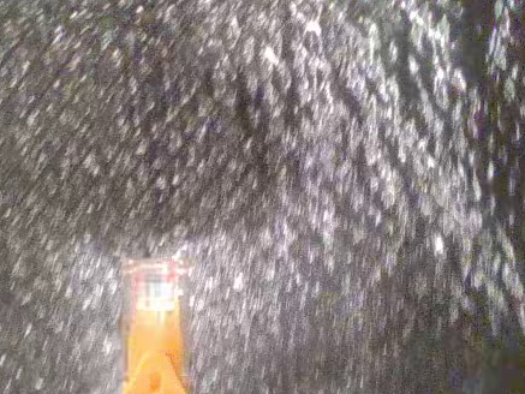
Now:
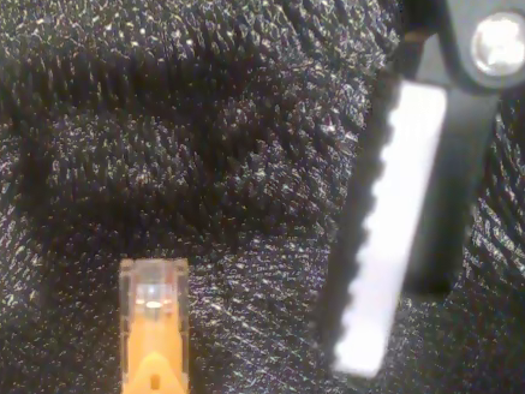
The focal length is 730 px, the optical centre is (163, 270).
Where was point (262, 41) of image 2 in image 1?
out of view
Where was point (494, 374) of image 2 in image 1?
out of view
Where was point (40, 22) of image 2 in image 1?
out of view
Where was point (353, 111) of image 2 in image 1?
[355, 68]
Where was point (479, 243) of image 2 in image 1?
[479, 284]
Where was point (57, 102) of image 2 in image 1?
out of view
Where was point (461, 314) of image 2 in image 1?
[428, 372]
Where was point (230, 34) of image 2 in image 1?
out of view
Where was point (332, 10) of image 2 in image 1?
out of view
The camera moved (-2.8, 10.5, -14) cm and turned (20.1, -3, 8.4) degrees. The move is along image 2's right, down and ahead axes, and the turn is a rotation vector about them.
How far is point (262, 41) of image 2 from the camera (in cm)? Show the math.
Same point in image 1: out of view, so can't triangulate
Estimated depth ≈ 43.2 cm
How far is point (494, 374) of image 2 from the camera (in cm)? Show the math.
Same point in image 1: out of view, so can't triangulate
Estimated depth ≈ 41.3 cm
